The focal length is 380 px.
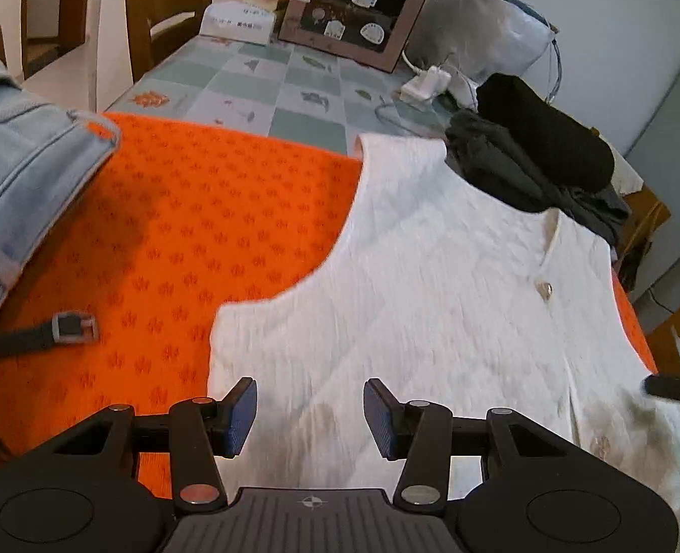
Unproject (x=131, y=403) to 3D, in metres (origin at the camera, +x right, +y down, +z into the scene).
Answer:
(-0.113, 0.069, 0.176)

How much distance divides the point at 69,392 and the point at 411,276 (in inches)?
9.74

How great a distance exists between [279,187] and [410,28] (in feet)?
1.983

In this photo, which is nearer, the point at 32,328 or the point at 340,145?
the point at 32,328

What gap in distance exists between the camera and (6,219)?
134 mm

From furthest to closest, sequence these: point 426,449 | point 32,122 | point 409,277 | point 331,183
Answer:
point 331,183 > point 409,277 > point 32,122 > point 426,449

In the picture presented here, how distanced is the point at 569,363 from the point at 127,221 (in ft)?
1.295

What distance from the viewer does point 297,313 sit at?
0.723 ft

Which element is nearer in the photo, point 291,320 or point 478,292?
point 291,320

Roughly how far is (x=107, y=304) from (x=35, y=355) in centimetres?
5.9

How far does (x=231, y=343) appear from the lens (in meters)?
0.191

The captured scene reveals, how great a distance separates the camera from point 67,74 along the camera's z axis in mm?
1846

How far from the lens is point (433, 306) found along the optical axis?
10.87 inches

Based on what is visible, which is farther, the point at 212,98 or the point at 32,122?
the point at 212,98

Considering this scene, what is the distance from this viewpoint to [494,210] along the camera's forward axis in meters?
0.436

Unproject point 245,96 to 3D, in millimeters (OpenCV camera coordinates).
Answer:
(-122, -243, 457)

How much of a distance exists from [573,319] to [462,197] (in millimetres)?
185

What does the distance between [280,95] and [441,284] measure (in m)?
0.364

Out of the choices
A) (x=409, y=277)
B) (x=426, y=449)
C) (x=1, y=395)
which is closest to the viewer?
(x=426, y=449)

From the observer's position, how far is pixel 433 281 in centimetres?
29.5

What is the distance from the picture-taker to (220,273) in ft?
0.837

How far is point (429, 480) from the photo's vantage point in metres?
0.065

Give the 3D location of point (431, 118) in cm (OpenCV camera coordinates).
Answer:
(16.9, -28.5, 63.0)
